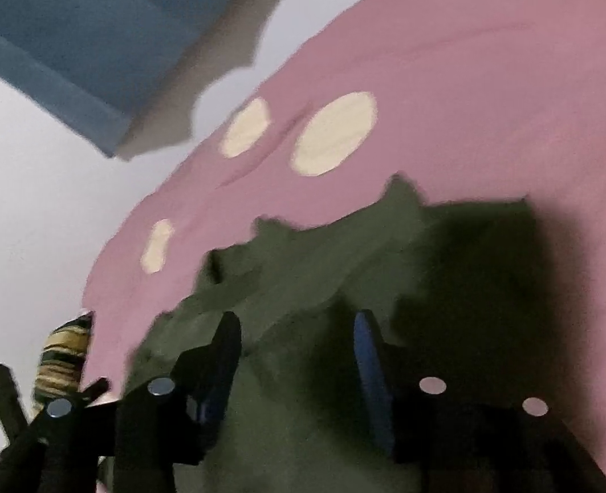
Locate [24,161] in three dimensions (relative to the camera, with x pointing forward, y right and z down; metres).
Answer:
(0.866, -0.935, -0.274)

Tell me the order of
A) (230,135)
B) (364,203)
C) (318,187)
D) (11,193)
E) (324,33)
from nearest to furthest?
1. (364,203)
2. (318,187)
3. (324,33)
4. (230,135)
5. (11,193)

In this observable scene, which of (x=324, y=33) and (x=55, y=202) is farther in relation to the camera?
(x=55, y=202)

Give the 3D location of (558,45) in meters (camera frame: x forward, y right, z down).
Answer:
(0.168, 0.185, -0.142)

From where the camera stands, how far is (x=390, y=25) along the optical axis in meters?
0.318

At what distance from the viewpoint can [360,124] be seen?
305 mm

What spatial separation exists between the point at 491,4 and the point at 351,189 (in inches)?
8.77

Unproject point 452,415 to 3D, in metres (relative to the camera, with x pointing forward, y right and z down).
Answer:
(0.066, 0.033, 0.038)

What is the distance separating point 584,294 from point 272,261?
233 millimetres

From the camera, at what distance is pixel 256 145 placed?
0.444m

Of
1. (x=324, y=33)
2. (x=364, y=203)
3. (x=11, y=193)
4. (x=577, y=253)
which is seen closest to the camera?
(x=577, y=253)

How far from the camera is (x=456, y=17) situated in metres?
0.251

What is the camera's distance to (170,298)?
464 mm

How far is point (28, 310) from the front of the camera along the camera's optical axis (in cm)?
96.7

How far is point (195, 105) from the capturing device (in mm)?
757

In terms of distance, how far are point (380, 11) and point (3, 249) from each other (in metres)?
1.392

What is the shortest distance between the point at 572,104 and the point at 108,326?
32.31 inches

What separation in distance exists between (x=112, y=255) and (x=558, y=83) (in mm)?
997

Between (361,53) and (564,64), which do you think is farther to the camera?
(361,53)

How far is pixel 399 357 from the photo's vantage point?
3.58 inches

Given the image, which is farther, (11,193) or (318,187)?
(11,193)

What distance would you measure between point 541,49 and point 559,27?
0.097 feet

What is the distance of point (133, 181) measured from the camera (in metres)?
0.967
